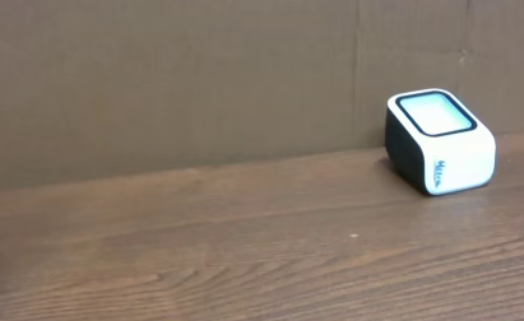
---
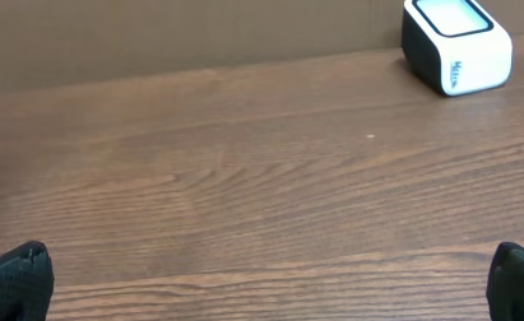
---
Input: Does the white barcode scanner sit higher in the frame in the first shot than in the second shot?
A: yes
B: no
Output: B
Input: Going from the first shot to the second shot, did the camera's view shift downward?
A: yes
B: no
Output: A
